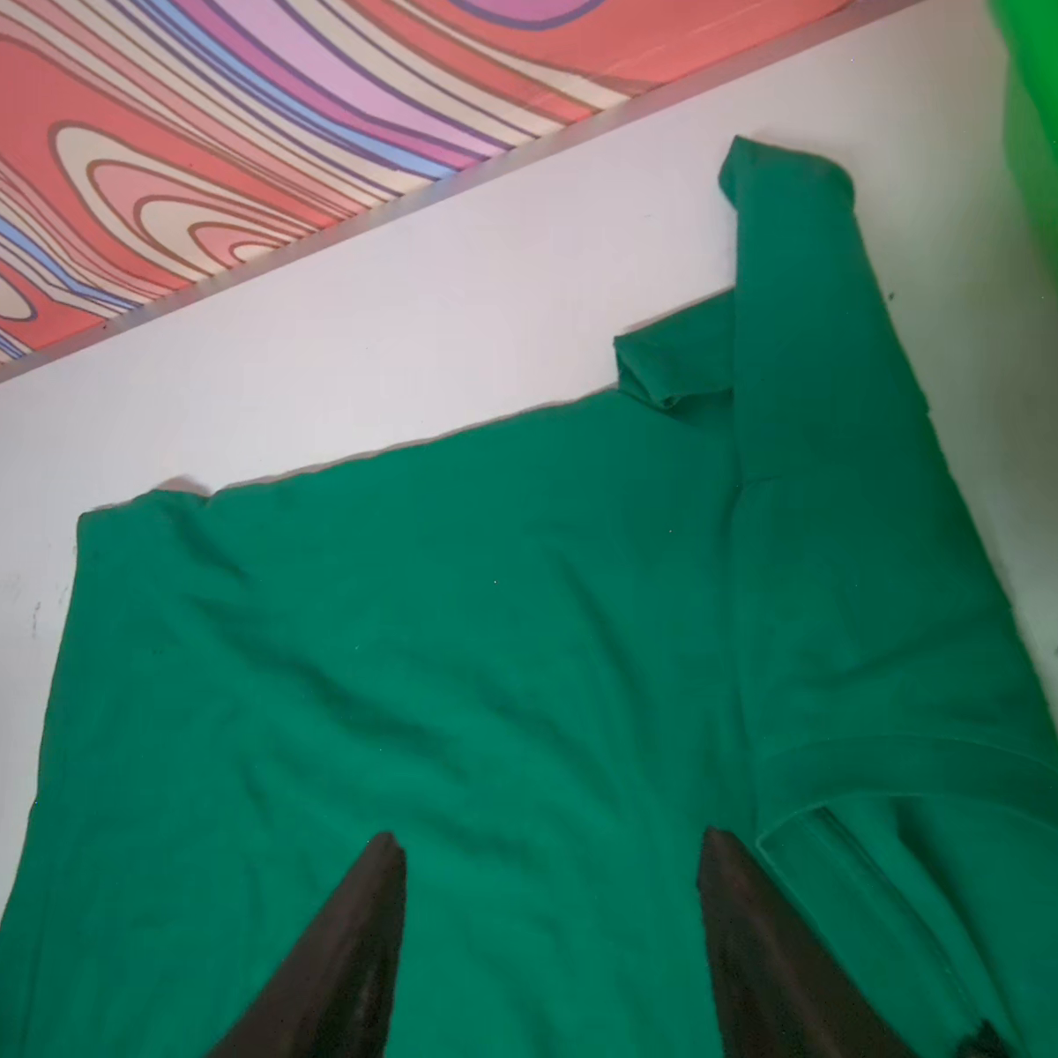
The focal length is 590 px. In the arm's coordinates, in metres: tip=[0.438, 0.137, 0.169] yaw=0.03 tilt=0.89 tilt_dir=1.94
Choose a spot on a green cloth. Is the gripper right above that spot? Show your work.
Green cloth: pixel (633, 619)
Going straight down, the gripper lands at: (685, 804)
Offset right in the image ≈ -0.015 m
Offset up in the image ≈ 0.067 m
Image right, in the arm's axes = (cos(yaw), sin(yaw)) = (cos(0.03), sin(0.03)) = (1.000, 0.030)
Image up, in the arm's axes = (-sin(yaw), cos(yaw)) = (-0.030, 1.000)
Move = offset right · image right + offset up · image up = -0.015 · (1.000, 0.030) + 0.067 · (-0.030, 1.000) = (-0.017, 0.067) m
New position = tip + move = (0.438, 0.137) + (-0.017, 0.067) = (0.421, 0.204) m
Distance to move = √((-0.017)² + 0.067²) = 0.069 m
Lined up (within 0.02 m)? 0.069 ≥ 0.02, so no
